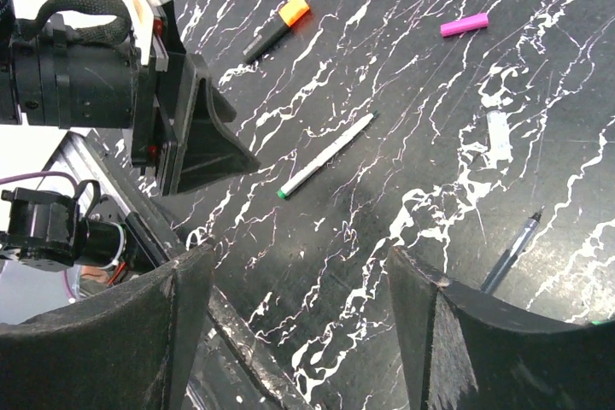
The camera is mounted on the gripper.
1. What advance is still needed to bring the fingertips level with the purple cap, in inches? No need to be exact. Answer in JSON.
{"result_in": 11}
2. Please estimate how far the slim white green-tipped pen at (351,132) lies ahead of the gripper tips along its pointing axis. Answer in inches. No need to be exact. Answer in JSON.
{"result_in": 9}
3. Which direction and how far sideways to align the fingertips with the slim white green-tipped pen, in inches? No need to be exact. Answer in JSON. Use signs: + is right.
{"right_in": 2}
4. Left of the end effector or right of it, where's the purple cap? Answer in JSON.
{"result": "right"}
